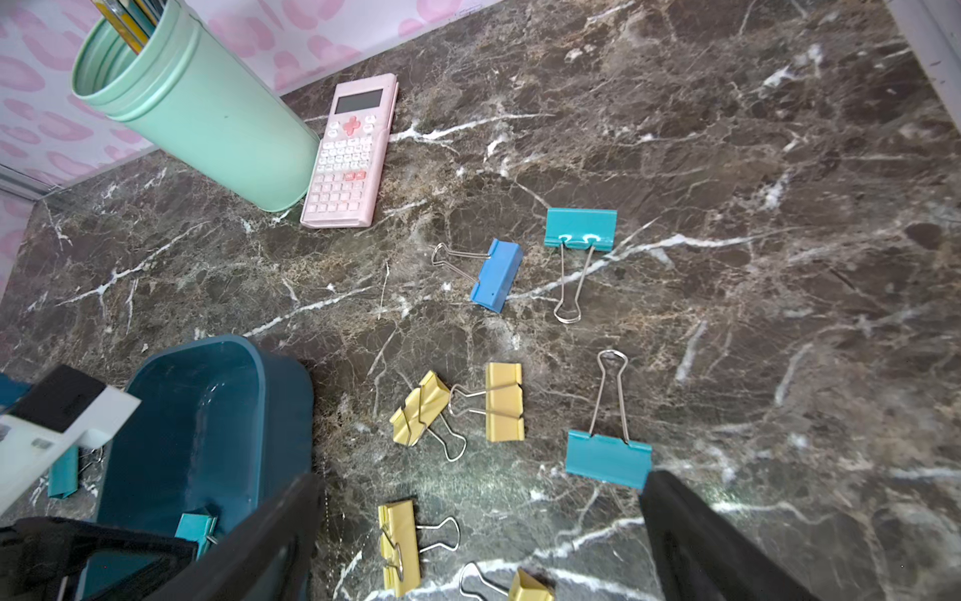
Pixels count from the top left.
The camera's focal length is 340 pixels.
1. Judging by the camera view, is the blue clip located at (x=498, y=270) within 50 cm of the gripper's fingertips, straight-line? Answer yes or no.
yes
2. fingertips to the left of the teal binder clip located at (x=578, y=228)? Answer yes or no.
yes
3. Considering only the image, should the pink calculator be slid left or right to align with the gripper?
right
4. Please indicate whether the yellow binder clip located at (x=502, y=411) is to the right or left of the gripper jaws in the image.
right
